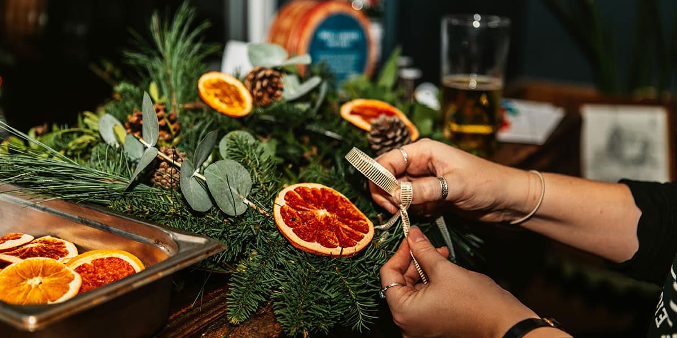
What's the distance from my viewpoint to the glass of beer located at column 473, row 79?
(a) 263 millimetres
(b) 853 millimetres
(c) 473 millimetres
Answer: b
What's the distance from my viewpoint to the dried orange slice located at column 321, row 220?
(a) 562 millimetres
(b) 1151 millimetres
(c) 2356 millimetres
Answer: a
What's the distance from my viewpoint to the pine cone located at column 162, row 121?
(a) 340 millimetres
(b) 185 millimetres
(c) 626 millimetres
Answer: c
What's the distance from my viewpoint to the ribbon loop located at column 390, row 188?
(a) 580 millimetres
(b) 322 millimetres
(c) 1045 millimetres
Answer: a
